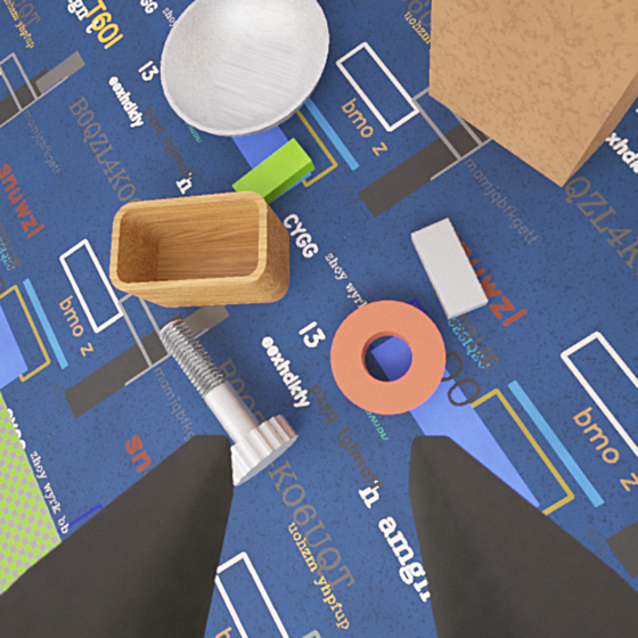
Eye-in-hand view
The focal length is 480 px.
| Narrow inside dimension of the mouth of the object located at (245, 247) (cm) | 5.0 |
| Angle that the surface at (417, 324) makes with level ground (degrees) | 0 |
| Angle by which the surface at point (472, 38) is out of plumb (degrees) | 0 |
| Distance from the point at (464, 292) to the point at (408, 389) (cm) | 7.1 |
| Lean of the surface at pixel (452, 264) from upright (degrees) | 90 |
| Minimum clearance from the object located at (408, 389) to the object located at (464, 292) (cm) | 1.1 |
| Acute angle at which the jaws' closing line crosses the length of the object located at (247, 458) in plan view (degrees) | 50 |
